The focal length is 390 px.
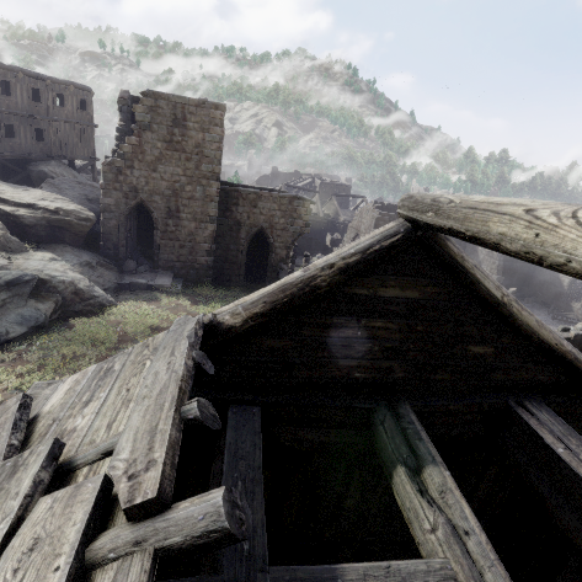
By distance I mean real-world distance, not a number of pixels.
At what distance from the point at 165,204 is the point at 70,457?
21.1 m

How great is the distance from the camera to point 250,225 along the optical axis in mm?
25090

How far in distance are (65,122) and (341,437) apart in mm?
36117

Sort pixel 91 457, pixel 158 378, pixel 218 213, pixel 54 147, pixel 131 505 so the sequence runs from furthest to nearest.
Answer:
pixel 54 147
pixel 218 213
pixel 158 378
pixel 91 457
pixel 131 505

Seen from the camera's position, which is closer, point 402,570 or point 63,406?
point 402,570

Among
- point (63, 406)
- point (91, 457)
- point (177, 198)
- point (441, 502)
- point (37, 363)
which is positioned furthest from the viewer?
point (177, 198)

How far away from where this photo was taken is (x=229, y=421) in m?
4.73

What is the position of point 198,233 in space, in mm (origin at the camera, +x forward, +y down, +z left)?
(23597, -3505, 5296)

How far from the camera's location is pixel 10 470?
308cm

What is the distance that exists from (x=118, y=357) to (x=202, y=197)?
1936 cm

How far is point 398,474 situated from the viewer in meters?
4.37

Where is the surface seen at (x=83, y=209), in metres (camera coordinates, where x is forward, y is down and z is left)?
(21.82, -4.41, 10.86)

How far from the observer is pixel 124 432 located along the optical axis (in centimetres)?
308

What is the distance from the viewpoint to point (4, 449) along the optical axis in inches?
143

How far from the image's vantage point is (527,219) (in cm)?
252

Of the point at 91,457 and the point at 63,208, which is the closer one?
the point at 91,457

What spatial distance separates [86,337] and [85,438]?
40.6ft

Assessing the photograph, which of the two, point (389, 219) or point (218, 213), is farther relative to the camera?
point (389, 219)

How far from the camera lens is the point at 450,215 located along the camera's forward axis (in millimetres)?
3624

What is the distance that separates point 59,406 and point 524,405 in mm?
5951

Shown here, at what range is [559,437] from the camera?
16.2 feet

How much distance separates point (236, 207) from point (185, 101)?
6.46 metres

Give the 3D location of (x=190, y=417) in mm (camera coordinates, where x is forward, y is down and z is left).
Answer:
(3063, 916, 723)
